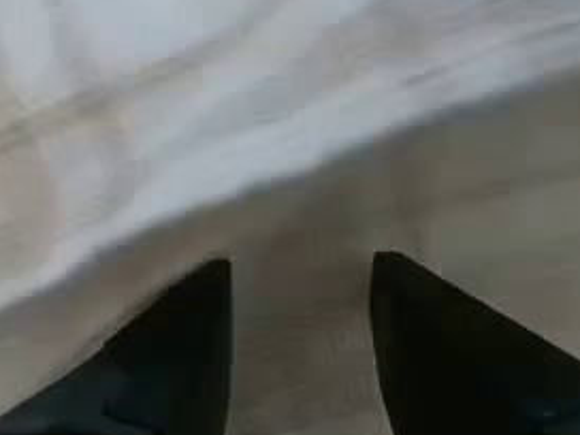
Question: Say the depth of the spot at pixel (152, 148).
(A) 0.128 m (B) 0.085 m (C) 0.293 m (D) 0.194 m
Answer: A

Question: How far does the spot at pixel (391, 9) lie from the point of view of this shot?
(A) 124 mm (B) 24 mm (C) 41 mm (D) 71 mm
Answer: A

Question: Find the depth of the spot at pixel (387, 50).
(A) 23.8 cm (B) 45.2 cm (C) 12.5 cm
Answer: C

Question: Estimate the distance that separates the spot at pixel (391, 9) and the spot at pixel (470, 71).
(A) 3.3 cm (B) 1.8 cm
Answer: B

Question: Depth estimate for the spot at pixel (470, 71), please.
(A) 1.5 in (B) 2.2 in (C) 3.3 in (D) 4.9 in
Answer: D

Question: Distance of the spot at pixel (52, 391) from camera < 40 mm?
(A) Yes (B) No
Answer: B

